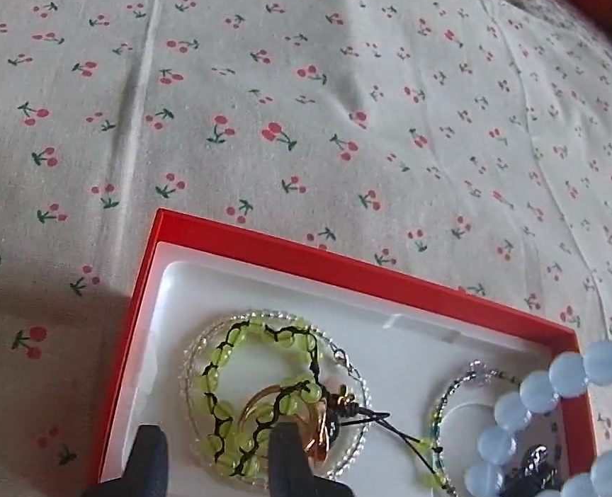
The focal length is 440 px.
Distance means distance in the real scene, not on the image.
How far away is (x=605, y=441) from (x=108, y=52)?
356 millimetres

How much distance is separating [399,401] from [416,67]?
0.876 ft

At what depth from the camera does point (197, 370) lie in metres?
0.154

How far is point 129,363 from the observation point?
0.457ft

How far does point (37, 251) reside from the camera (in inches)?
7.30

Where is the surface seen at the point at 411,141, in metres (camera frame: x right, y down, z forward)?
(0.067, -0.067, 0.320)

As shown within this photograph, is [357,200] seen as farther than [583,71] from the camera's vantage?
No

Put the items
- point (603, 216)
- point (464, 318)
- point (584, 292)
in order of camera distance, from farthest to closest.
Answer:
point (603, 216)
point (584, 292)
point (464, 318)

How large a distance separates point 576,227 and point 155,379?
1.084ft

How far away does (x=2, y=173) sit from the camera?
196mm

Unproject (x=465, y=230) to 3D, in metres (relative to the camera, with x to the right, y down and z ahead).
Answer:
(0.091, -0.011, 0.288)

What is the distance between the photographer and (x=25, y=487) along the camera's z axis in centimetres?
13.8

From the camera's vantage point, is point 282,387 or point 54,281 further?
point 54,281

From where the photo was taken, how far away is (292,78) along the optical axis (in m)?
0.307

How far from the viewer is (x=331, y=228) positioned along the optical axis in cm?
25.4

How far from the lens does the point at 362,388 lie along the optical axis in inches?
6.93

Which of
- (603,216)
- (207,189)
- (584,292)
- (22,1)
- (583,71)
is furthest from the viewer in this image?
(583,71)

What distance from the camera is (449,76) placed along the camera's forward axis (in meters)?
0.378

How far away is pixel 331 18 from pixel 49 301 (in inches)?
10.39

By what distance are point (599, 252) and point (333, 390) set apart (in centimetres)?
28.5

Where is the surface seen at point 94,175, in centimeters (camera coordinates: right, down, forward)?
(-9.1, -3.3, 21.4)

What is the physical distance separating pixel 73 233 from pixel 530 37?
0.474m

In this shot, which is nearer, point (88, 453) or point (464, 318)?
point (88, 453)
